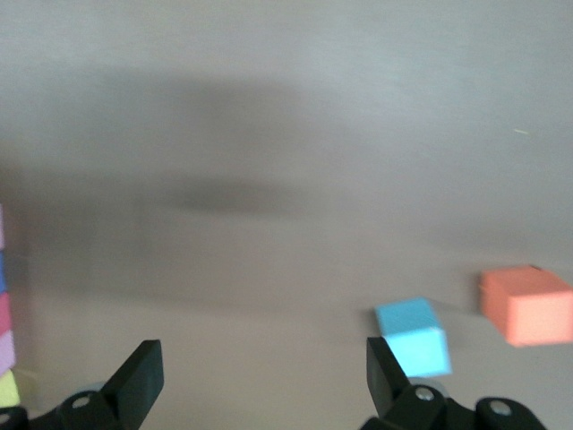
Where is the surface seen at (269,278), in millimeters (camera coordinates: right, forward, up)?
(-24, 415, -74)

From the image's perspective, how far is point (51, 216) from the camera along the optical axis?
404 mm

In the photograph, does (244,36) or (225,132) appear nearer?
(244,36)

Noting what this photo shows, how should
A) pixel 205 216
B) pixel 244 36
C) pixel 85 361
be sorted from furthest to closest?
pixel 85 361
pixel 205 216
pixel 244 36

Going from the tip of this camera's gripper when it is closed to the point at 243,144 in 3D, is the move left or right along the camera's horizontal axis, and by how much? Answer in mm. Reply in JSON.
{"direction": "left", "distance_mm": 36}

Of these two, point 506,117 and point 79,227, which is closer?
point 506,117

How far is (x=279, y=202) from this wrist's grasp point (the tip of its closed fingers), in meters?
0.230

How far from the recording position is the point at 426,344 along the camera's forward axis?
1.189 feet

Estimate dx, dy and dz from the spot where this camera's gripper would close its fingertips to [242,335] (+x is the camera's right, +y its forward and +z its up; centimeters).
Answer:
(-4.9, 28.3, -9.4)

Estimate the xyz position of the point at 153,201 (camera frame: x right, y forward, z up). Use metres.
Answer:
(-0.152, 0.390, 0.017)

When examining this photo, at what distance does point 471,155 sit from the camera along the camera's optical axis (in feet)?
1.154

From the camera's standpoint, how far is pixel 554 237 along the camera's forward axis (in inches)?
14.82

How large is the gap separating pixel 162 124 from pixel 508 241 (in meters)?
0.396

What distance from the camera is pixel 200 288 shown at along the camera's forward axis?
0.425 m

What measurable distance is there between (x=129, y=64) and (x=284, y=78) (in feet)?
0.508

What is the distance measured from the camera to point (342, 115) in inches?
13.62

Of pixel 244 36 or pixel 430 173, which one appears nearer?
pixel 244 36

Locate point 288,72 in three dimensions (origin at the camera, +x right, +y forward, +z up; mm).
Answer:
(0, 335, 140)

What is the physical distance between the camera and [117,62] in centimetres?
34.1

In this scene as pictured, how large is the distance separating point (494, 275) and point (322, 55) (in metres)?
0.299

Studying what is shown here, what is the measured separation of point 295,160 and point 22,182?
12.27 inches

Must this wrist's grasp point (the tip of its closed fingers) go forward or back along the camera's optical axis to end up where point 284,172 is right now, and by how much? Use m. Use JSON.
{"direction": "forward", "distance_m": 0.206}

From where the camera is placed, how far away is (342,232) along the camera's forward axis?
0.389 meters

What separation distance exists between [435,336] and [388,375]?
0.911 feet

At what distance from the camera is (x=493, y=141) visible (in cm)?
34.6

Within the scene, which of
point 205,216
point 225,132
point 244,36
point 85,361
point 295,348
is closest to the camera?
point 244,36

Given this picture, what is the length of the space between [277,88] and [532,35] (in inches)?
9.33
